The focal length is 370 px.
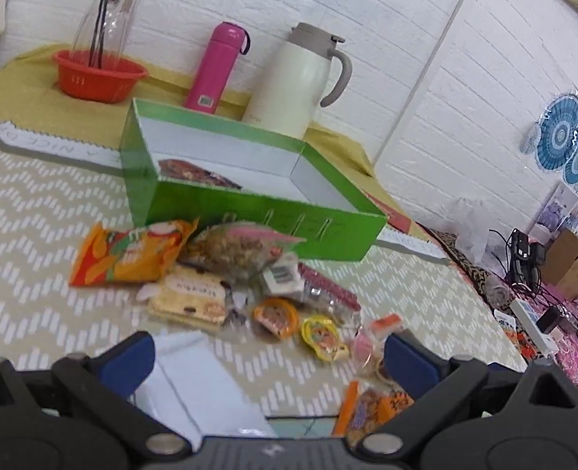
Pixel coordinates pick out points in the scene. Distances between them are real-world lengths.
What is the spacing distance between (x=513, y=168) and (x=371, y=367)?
43.79 inches

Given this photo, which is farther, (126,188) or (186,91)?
(186,91)

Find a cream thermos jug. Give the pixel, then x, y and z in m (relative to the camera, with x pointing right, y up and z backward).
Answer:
[299, 78], at (0.022, 0.298, -0.662)

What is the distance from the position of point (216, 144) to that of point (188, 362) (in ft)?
1.186

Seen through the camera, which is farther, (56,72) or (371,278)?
(56,72)

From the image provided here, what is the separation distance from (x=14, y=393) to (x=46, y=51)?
784 mm

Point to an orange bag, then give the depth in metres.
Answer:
[129, 253], 0.255 metres

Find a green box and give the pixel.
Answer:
(260, 217)

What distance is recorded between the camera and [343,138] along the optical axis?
87.1cm

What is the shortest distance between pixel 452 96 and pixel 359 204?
63.7cm

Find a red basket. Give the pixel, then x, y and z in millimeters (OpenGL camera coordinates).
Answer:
(98, 74), at (-297, 256, -488)

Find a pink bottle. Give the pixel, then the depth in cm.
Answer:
(215, 67), 64.5 cm

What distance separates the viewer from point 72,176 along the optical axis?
338mm

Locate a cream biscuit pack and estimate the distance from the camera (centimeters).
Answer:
[189, 299], 25.8 centimeters

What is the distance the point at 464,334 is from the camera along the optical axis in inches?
17.09

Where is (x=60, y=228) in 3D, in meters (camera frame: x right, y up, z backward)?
(-0.193, 0.007, -0.271)

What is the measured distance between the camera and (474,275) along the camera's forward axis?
2.974 ft

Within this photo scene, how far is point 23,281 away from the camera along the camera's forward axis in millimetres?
210

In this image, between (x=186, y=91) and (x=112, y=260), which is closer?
(x=112, y=260)

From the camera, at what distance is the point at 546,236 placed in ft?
4.444

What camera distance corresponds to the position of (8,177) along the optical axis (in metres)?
0.285

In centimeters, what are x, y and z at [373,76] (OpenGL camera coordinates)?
(20.4, 37.7, -81.2)

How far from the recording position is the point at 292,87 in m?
0.670
